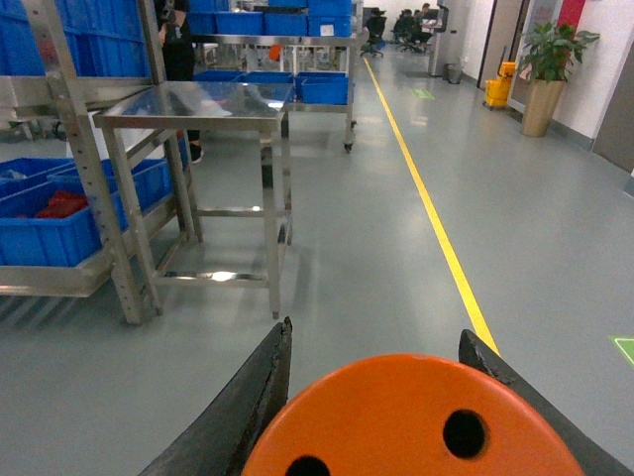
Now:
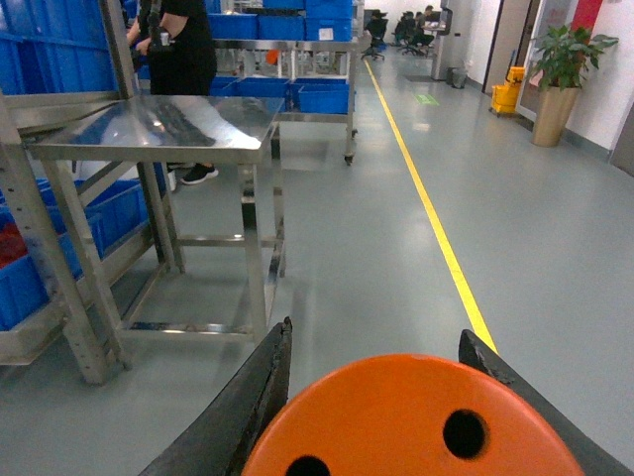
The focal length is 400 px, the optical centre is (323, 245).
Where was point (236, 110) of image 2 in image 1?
[252, 92]
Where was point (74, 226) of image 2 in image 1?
[123, 185]
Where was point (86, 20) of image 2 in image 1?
[126, 17]
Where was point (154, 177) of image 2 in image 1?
[178, 154]
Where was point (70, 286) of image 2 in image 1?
[118, 237]
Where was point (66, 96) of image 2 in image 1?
[114, 80]
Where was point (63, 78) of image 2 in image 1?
[110, 66]
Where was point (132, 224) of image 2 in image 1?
[157, 196]
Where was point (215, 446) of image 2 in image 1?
on the gripper
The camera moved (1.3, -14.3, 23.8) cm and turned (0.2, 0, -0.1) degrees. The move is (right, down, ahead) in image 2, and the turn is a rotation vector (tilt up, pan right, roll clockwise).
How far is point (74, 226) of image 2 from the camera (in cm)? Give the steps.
Match in image 1: (123, 185)
Lens distortion: small
Without the rotation = (123, 185) rotated by (-0.2, 0, 0.1) degrees = (123, 186)
Shift in x = 123 − 74 = 49 px
Pixels from centre = 123 − 323 = -200 px
Depth = (focal length × move right − pixels from centre × move ahead) / shift = (400 × 1.3 − (-200) × 23.8) / 49 = (520 − (-4760)) / 49 = 5280 / 49 = 107.8 cm
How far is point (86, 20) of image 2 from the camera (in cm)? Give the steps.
Match in image 1: (126, 17)
Lens distortion: small
Without the rotation = (126, 17) rotated by (-0.2, 0, 0.1) degrees = (127, 19)
Shift in x = 127 − 86 = 41 px
Pixels from centre = 127 − 323 = -196 px
Depth = (focal length × move right − pixels from centre × move ahead) / shift = (400 × 1.3 − (-196) × 23.8) / 41 = (520 − (-4664.8)) / 41 = 5184.8 / 41 = 126.5 cm
